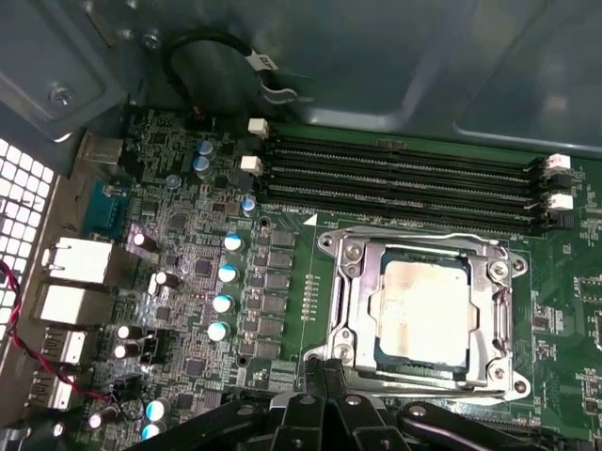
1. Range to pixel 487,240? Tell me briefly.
Relative to the camera, pixel 487,240 sits at a depth of 18.2 centimeters.
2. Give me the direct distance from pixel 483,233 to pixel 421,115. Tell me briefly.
A straight line from pixel 483,233 to pixel 421,115 would be 6.7 centimeters long.
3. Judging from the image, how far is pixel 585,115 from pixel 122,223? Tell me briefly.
The distance separating pixel 585,115 and pixel 122,223 is roughly 22.6 centimeters.
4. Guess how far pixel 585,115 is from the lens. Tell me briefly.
Pixel 585,115 lies at roughly 16.8 centimeters from the camera.
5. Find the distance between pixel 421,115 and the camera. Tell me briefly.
From the lens, pixel 421,115 is about 18.5 centimeters away.
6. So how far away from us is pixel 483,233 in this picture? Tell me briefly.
The range from the camera to pixel 483,233 is 18.8 centimeters.
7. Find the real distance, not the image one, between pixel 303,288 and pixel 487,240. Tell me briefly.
Going straight from pixel 303,288 to pixel 487,240 covers 9.4 centimeters.
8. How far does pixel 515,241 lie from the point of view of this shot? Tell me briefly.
The depth of pixel 515,241 is 18.7 centimeters.
